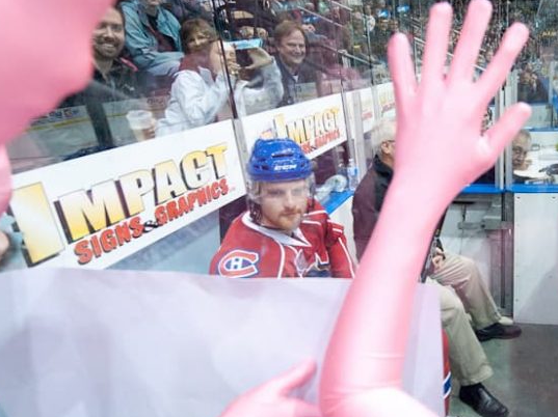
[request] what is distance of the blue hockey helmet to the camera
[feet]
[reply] Roughly 6.5 feet.
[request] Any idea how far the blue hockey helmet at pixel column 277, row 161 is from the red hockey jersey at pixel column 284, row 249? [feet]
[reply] Somewhere around 1.0 feet.
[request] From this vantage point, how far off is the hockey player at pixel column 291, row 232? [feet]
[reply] The depth is 6.7 feet.
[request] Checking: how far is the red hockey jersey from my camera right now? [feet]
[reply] About 6.6 feet.
